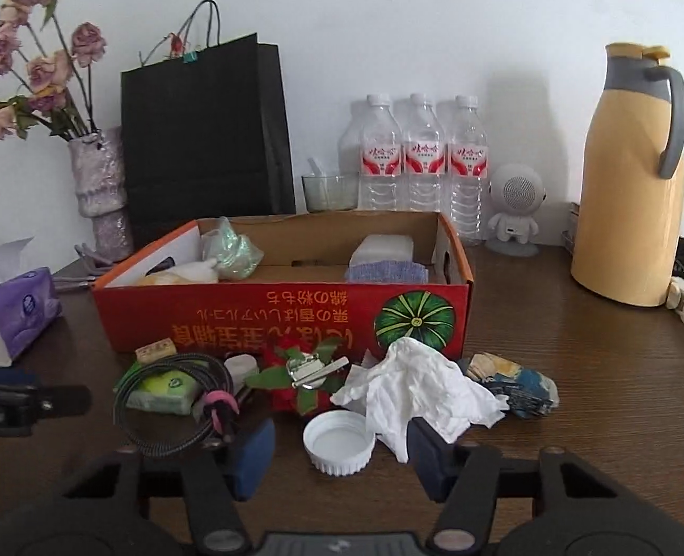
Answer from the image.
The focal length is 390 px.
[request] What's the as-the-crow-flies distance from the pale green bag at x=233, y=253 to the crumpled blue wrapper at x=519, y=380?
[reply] My estimate is 34.7cm.
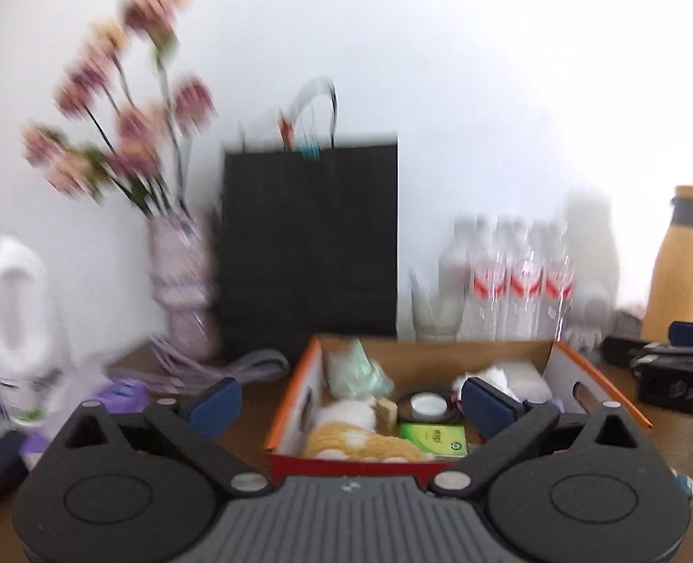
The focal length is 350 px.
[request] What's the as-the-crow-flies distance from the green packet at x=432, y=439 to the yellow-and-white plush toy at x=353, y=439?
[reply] My estimate is 9.3cm.
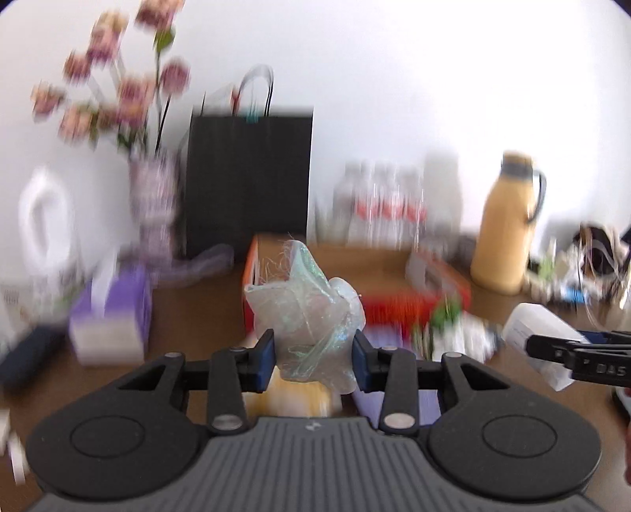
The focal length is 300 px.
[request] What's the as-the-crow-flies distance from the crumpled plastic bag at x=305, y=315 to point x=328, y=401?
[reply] My estimate is 16.9cm.
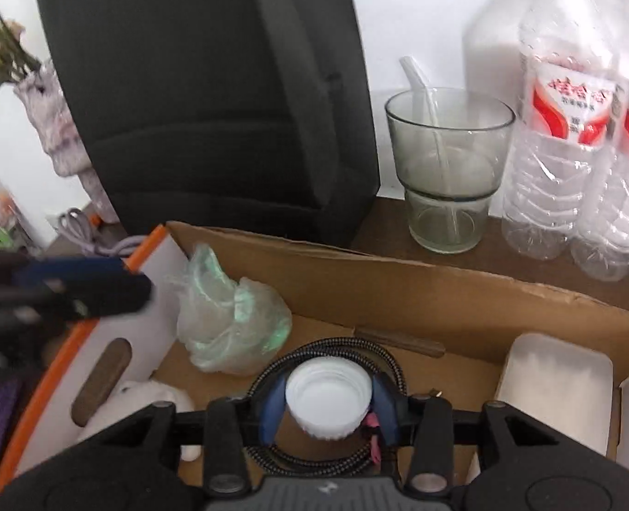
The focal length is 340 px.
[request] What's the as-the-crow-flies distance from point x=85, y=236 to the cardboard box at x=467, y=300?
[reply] My estimate is 42.4cm.
